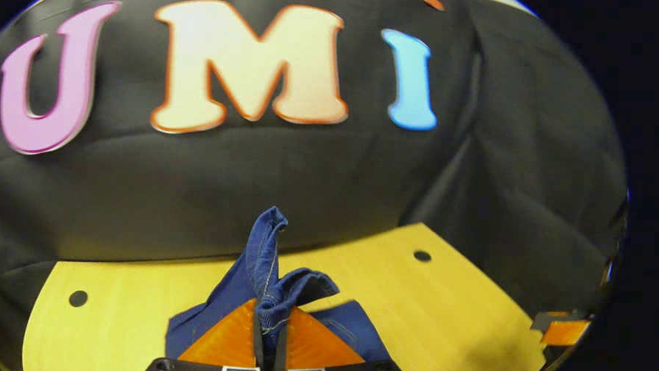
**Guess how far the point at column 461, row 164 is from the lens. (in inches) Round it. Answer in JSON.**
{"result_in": 23}

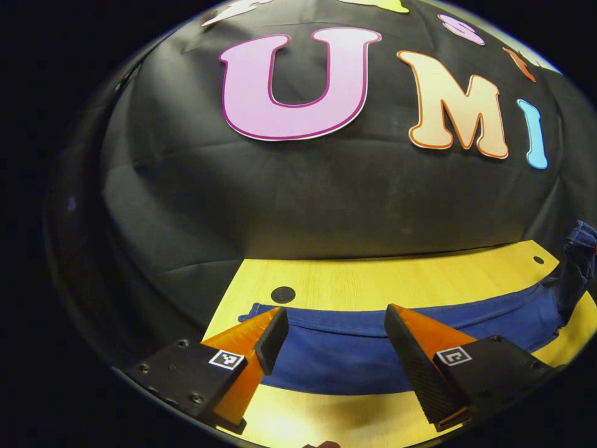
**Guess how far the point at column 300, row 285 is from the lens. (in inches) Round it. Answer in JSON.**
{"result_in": 11}

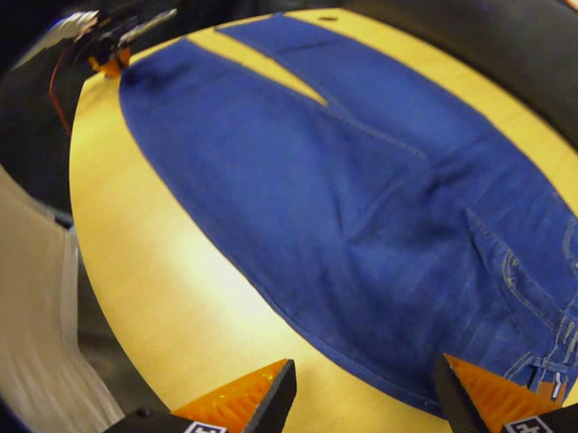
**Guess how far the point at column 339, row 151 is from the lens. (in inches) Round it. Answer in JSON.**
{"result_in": 11}

